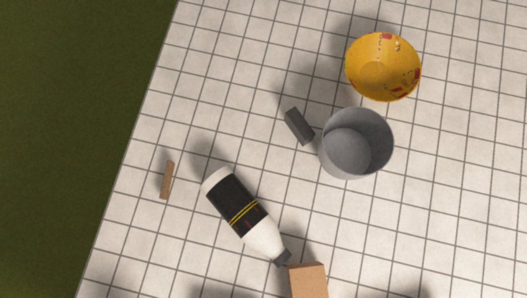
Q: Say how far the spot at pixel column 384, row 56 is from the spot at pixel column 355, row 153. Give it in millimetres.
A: 186 mm
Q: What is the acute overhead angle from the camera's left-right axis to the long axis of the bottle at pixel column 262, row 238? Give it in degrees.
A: 49 degrees
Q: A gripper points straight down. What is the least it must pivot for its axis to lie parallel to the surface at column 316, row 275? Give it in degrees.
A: 90 degrees
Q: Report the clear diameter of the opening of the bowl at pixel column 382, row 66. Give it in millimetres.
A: 126 mm
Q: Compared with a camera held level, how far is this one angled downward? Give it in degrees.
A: 77 degrees
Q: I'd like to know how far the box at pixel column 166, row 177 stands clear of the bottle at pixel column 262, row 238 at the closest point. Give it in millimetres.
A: 56 mm
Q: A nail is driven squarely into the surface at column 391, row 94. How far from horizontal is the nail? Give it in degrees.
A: 42 degrees
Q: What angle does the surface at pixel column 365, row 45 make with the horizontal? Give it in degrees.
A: 49 degrees
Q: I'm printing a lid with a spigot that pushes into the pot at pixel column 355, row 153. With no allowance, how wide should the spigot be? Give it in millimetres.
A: 102 mm
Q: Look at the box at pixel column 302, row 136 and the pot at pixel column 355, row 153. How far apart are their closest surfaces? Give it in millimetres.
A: 7 mm
